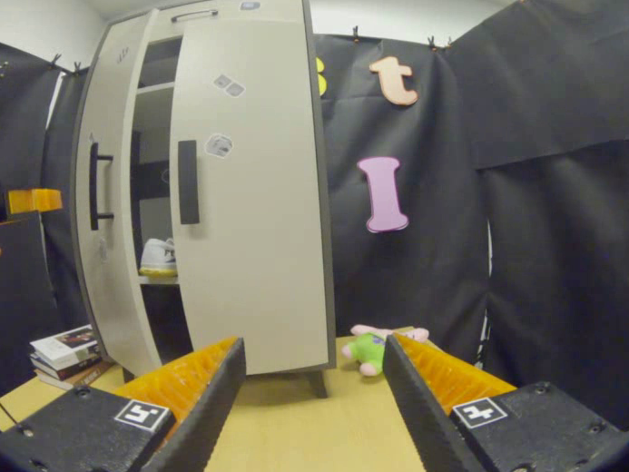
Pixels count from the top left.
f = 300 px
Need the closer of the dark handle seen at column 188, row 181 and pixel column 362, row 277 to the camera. I'd say the dark handle seen at column 188, row 181.
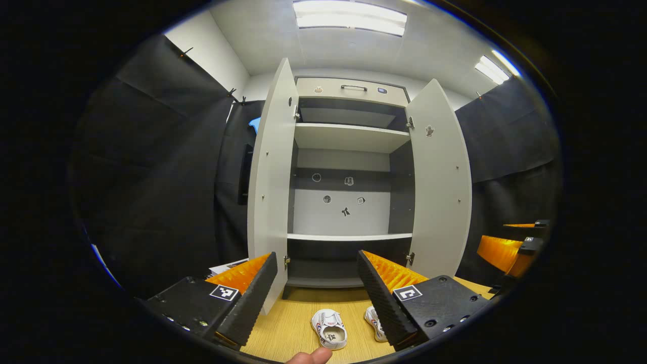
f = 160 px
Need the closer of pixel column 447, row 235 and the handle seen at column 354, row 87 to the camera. I'd say pixel column 447, row 235.
